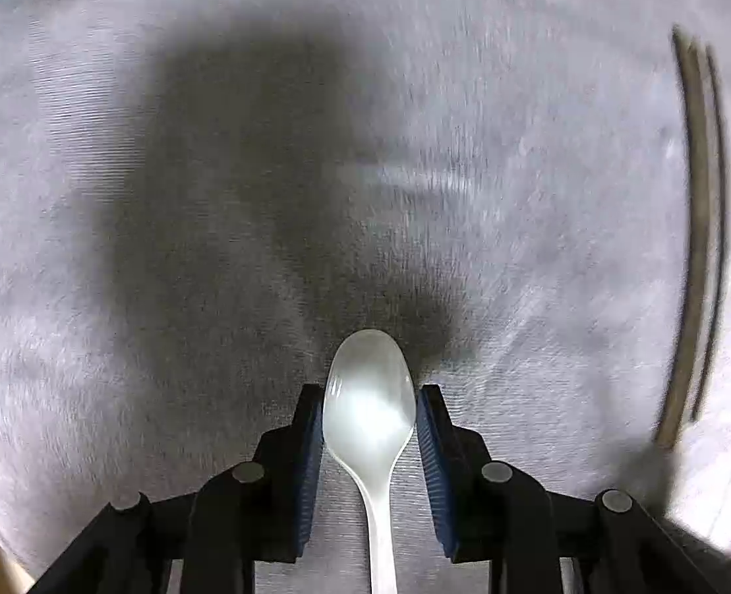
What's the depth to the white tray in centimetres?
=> I'd need a view that shows the white tray, and this one doesn't.
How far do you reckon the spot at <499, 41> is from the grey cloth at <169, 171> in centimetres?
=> 14.6cm
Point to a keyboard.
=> No keyboard in view, so I can't say.
